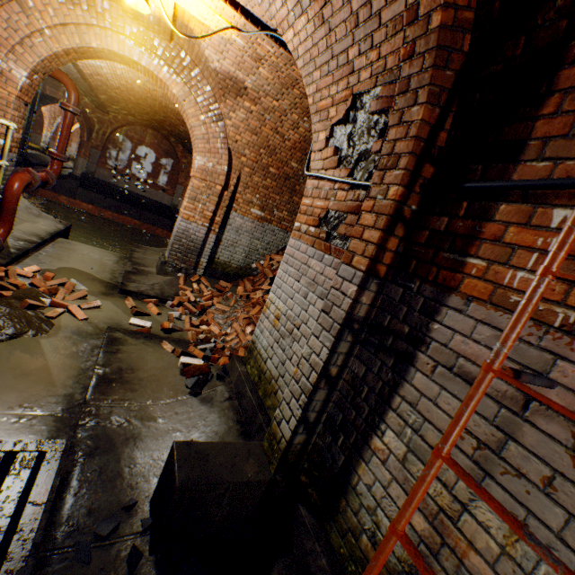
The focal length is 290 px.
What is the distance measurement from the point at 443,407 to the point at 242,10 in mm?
5172

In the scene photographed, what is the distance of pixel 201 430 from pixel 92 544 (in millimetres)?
1046

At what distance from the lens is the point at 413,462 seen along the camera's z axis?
4.75ft

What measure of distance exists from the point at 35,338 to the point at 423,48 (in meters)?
4.63

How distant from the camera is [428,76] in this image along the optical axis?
60.2 inches

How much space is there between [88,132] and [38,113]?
71.9 feet

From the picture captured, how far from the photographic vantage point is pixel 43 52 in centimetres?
502

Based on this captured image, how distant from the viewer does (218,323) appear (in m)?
5.94

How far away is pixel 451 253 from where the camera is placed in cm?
154

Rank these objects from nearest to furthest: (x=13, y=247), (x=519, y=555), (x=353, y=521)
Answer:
(x=519, y=555) → (x=353, y=521) → (x=13, y=247)

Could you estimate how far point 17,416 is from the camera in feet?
8.09

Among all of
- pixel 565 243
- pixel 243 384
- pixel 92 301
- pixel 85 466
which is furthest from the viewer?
pixel 92 301

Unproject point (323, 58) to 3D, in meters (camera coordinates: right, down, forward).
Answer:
(0.34, -2.13, 2.68)

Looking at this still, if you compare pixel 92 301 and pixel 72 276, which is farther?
pixel 72 276

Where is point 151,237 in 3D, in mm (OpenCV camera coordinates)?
(-8633, -3163, 18234)

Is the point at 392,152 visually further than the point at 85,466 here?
No

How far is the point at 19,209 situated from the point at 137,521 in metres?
8.42

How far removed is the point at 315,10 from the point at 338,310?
2679 millimetres

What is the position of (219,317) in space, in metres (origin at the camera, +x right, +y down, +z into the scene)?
(-1.43, 0.63, 6.06)

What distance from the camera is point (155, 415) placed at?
9.29 feet

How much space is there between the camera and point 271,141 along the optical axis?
6613mm

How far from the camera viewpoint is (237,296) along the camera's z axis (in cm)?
644

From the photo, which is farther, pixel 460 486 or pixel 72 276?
pixel 72 276
